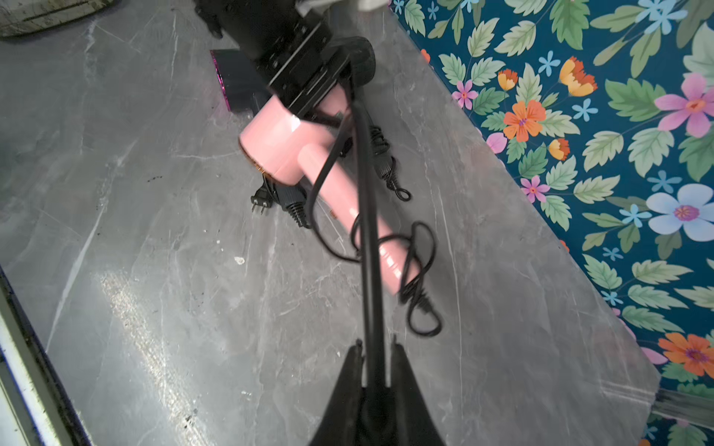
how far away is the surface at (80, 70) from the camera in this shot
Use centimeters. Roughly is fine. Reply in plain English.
The camera is separated from the surface at (80, 70) by 35 cm.

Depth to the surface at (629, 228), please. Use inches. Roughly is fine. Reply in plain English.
Seen from the camera, the surface at (629, 228) lies at a depth of 16 in.

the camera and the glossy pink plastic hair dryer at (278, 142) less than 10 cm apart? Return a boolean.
False

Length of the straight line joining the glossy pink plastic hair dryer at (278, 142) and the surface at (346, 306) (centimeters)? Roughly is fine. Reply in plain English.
The 3D distance between the glossy pink plastic hair dryer at (278, 142) and the surface at (346, 306) comes to 23 cm.

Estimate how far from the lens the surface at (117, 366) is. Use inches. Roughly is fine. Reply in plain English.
Along the camera's viewing axis, the surface at (117, 366) is 11 in out.

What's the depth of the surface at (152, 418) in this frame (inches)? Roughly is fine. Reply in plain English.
From the lens, the surface at (152, 418) is about 10 in away.

